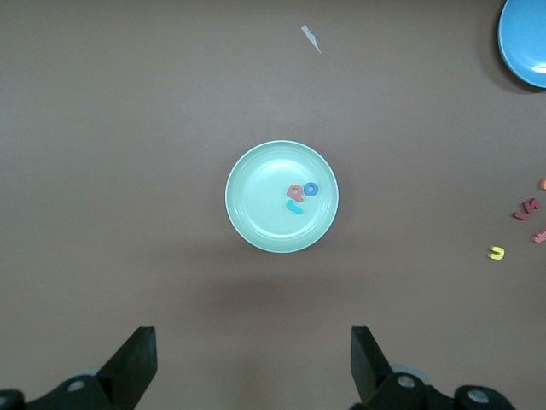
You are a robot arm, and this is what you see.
Question: What's the minimum gripper opening that fits around the green plate? In cm, please. Just the number.
Answer: 19.7

